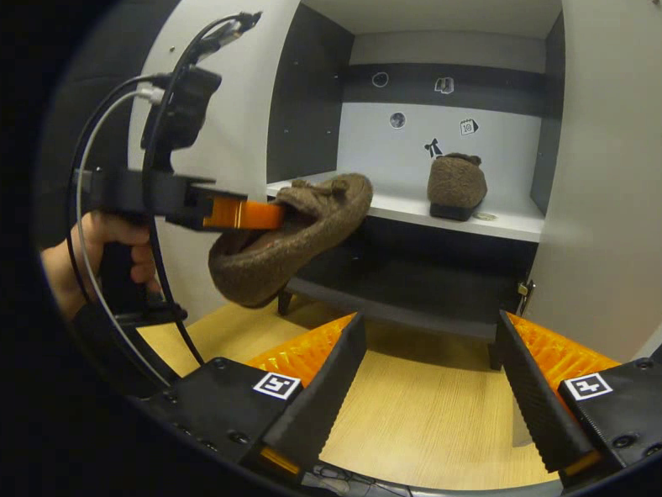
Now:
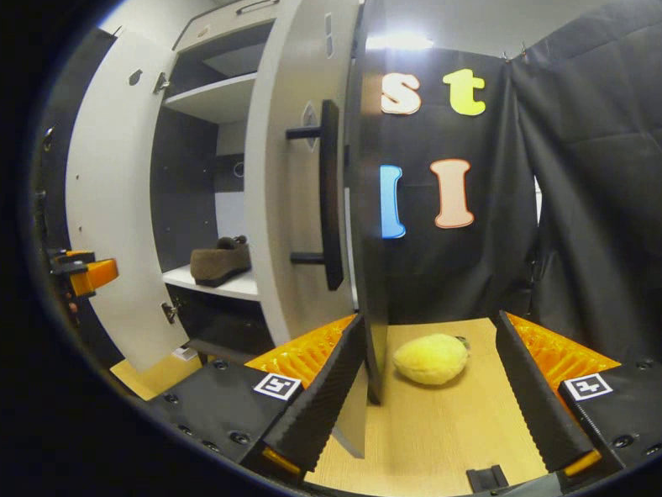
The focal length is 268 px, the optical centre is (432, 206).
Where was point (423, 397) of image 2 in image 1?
hidden
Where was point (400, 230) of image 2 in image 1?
hidden
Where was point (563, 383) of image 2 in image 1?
on the gripper
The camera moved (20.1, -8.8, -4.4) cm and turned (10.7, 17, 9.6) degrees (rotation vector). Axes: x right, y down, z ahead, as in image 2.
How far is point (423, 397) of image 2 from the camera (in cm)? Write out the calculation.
In image 1: hidden, so can't triangulate
Depth ≈ 45.7 cm
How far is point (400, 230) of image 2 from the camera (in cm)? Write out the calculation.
In image 1: hidden, so can't triangulate
Depth ≈ 94.8 cm
